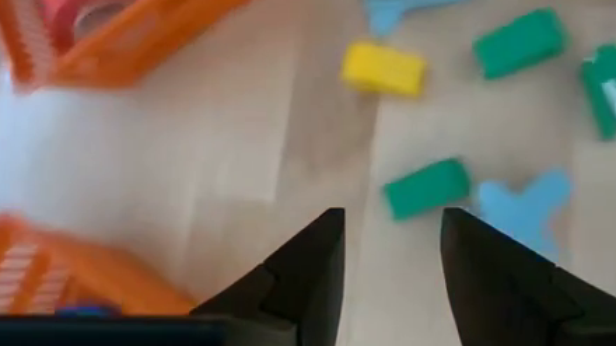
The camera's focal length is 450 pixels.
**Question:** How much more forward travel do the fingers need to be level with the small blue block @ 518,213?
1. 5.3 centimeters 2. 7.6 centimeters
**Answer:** 1

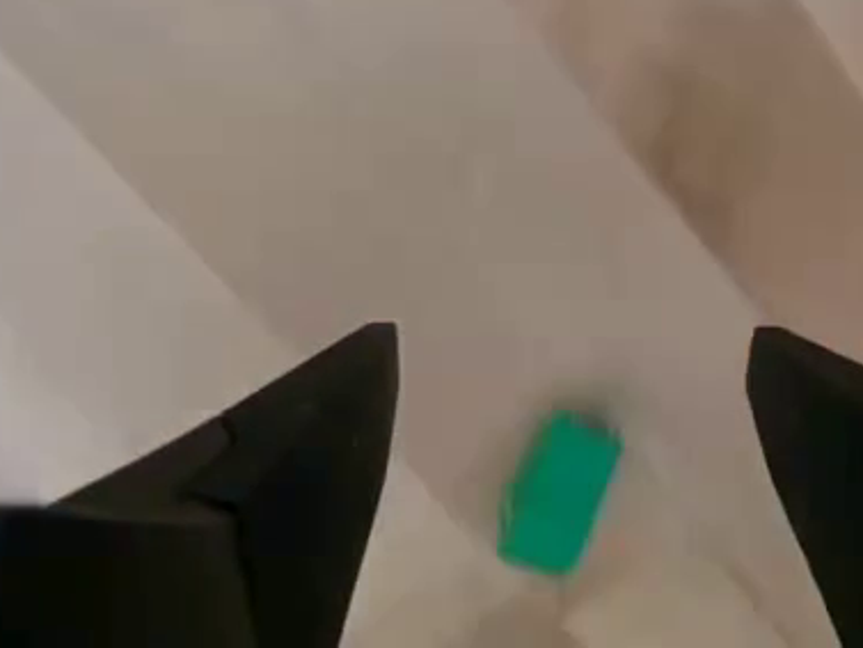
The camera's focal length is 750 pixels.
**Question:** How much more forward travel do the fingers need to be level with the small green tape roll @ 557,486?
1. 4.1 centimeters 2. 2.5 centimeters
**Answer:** 1

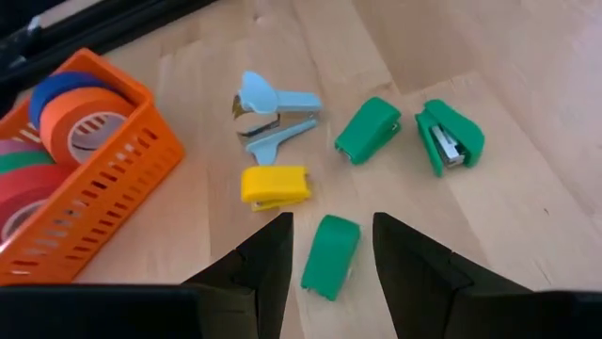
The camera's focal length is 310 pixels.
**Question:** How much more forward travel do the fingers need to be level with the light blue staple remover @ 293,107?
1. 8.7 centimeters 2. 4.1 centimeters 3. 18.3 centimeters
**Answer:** 1

